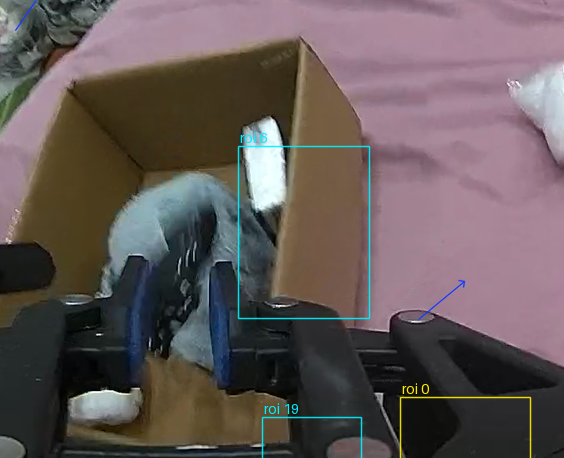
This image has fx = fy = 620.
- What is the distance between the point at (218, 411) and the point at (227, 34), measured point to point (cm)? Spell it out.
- twenty-nine centimetres
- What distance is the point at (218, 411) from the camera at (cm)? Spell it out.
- thirty-two centimetres
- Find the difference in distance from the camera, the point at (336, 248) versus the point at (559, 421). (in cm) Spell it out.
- twenty-three centimetres
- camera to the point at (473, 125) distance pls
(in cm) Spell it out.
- thirty-five centimetres
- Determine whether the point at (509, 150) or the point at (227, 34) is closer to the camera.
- the point at (509, 150)
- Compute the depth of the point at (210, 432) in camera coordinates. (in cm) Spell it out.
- thirty-two centimetres
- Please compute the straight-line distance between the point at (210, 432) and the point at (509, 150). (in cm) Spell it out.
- twenty-two centimetres
